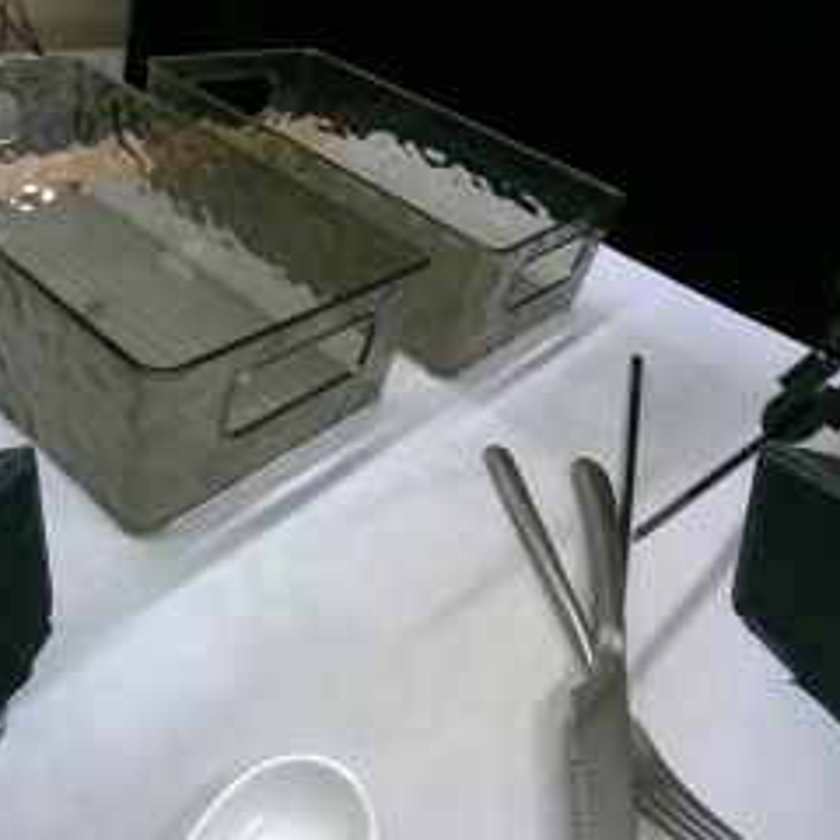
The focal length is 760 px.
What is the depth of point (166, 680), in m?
0.235
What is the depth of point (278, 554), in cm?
28.3
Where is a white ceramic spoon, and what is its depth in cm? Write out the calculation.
Position in the image: (299, 799)
Edges: (218, 798), (365, 798)
Apparent size = 365 - 218 = 147 px
True size ≈ 4.0 cm
Distance from the camera = focal length · true size / apparent size = 760 · 4.0 / 147 = 20.7 cm
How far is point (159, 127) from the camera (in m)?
0.408
